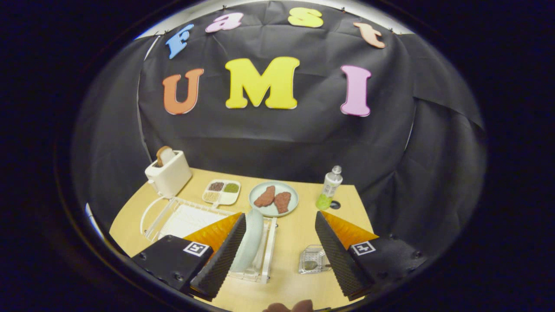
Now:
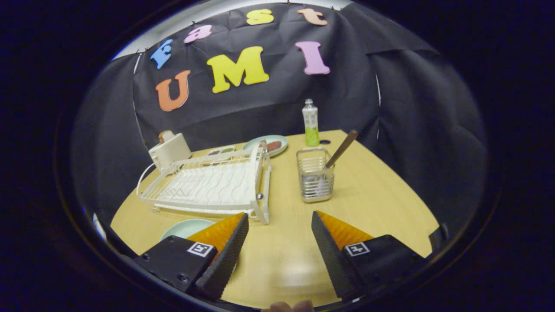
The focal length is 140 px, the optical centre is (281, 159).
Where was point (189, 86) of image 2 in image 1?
[199, 90]
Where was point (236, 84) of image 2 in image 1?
[256, 103]
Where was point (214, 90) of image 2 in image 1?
[227, 104]
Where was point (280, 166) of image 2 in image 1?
[284, 227]
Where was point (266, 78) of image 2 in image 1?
[293, 105]
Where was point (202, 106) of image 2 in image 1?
[210, 120]
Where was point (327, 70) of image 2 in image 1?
[366, 112]
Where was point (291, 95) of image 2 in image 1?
[316, 135]
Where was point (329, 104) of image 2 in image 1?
[352, 150]
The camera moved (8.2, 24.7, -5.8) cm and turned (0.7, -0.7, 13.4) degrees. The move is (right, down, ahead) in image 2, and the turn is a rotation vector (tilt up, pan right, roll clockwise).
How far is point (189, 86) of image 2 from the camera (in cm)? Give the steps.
Match in image 1: (199, 90)
Lens distortion: too large to triangulate
Depth by eye: about 62.9 cm
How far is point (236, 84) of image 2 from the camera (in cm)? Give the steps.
Match in image 1: (256, 103)
Lens distortion: too large to triangulate
Depth by eye: about 67.4 cm
